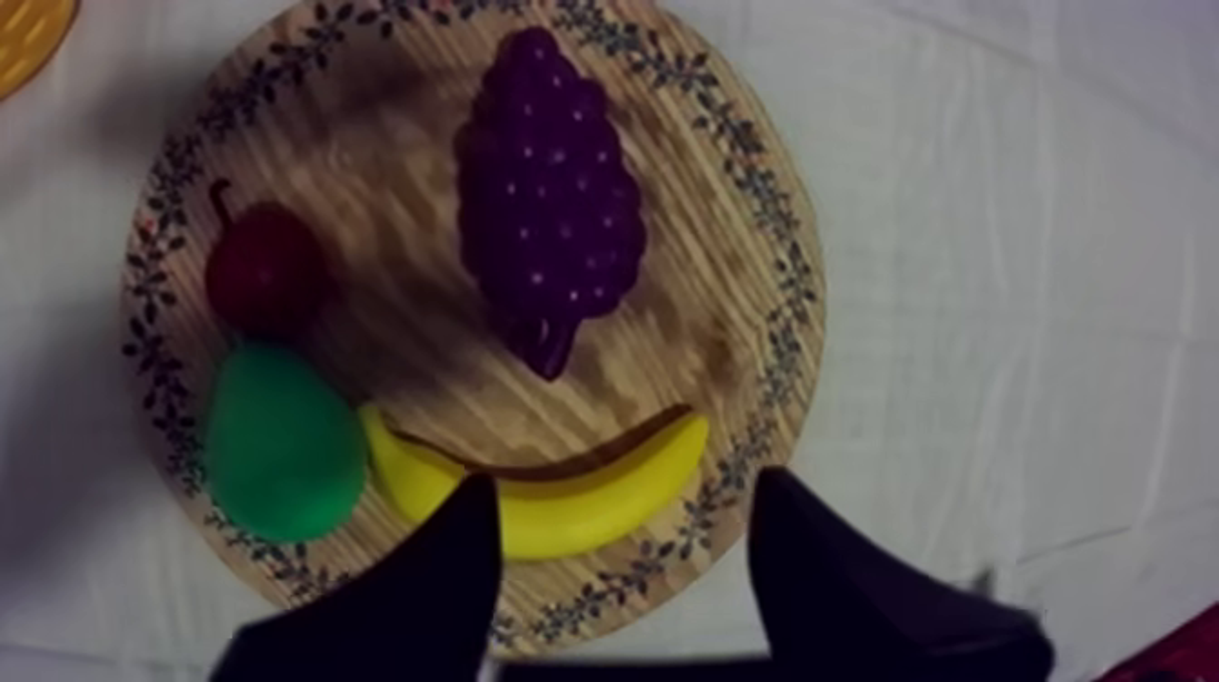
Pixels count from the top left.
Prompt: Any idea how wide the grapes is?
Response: about 7.4 centimetres

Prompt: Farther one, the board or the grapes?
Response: the board

